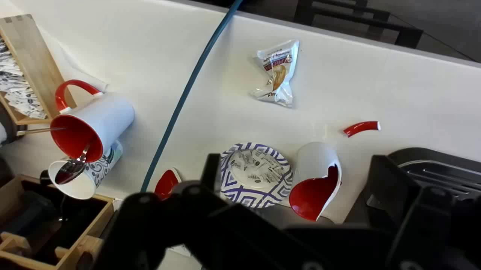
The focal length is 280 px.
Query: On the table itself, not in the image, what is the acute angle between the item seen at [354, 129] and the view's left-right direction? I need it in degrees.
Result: 25°.
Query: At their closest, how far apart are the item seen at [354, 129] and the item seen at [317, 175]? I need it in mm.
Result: 30 millimetres.
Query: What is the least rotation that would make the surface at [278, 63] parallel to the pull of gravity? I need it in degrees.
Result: 60°.
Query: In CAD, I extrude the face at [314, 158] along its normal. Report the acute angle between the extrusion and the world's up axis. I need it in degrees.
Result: 84°.
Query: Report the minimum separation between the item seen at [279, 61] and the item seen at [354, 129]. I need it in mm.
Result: 100 millimetres.
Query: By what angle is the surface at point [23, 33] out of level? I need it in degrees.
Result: 89°.
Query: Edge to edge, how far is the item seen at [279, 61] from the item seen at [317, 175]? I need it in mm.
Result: 82 millimetres.
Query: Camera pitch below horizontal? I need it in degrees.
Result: 56°.
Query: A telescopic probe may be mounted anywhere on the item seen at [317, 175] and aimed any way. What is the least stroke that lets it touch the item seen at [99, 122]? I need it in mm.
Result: 297 millimetres.
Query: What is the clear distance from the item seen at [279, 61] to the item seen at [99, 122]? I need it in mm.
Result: 230 millimetres.
